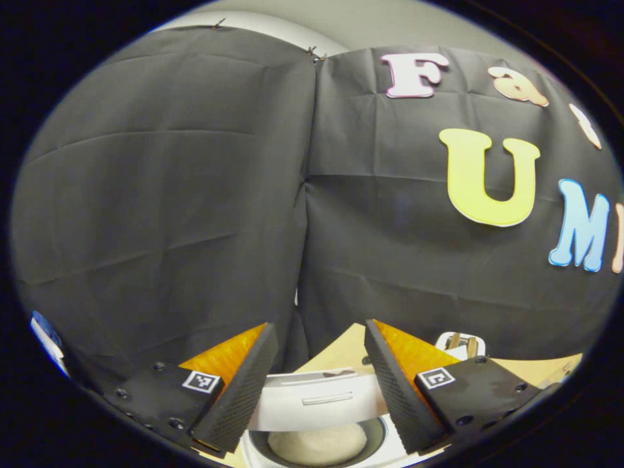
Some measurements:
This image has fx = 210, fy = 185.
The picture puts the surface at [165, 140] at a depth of 41 centimetres.
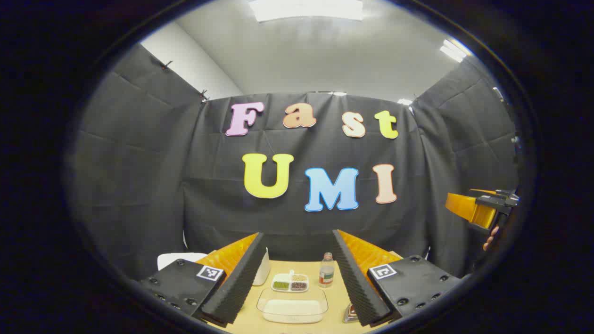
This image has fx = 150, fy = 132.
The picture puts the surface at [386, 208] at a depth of 88 centimetres.
